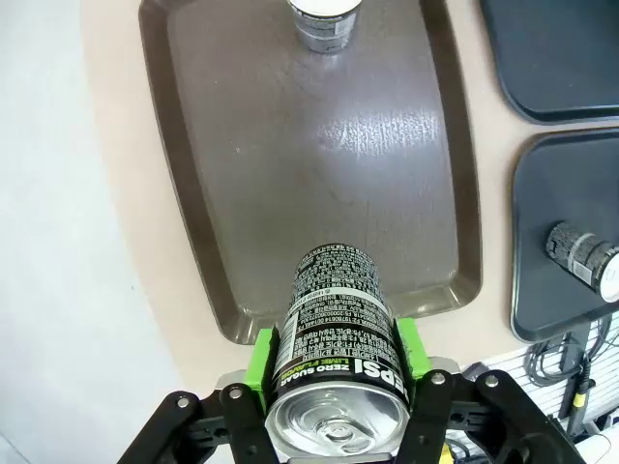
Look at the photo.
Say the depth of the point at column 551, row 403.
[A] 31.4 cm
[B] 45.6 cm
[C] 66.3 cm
C
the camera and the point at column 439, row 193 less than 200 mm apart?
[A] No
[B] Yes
A
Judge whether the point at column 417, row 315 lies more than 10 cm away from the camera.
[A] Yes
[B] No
A
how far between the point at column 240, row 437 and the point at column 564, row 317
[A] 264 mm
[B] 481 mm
B
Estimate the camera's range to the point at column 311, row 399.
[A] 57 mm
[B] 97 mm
B
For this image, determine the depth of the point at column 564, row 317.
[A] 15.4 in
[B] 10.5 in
A
